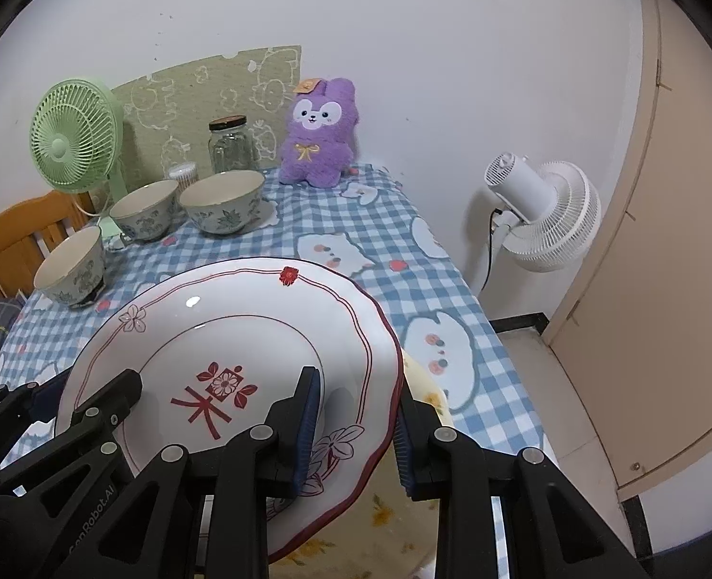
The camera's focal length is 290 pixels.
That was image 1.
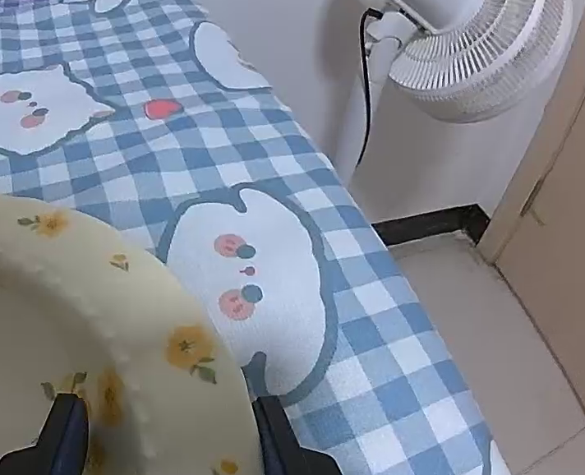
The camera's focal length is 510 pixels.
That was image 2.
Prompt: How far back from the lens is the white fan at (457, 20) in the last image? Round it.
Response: approximately 22 inches

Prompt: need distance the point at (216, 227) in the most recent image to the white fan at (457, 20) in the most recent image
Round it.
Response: approximately 19 inches

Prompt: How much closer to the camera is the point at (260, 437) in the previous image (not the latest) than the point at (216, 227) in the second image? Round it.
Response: 6 inches

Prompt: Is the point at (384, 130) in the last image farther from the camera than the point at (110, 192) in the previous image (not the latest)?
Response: yes

